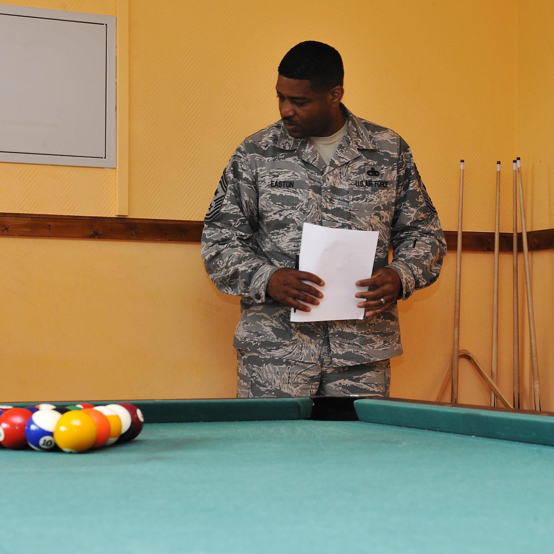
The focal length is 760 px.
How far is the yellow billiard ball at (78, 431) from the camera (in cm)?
115.7
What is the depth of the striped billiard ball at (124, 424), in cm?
128.1
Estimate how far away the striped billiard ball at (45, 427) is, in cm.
117.9
